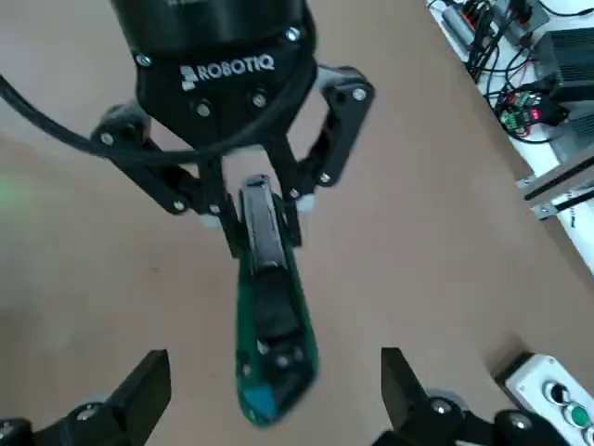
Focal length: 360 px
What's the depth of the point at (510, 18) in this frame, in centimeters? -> ~72.0 centimeters
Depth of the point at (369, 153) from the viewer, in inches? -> ~26.5 inches
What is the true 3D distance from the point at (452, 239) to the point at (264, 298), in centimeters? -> ~53.2 centimeters
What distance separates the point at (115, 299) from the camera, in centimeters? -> ~62.2 centimeters
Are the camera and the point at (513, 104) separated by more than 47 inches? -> no
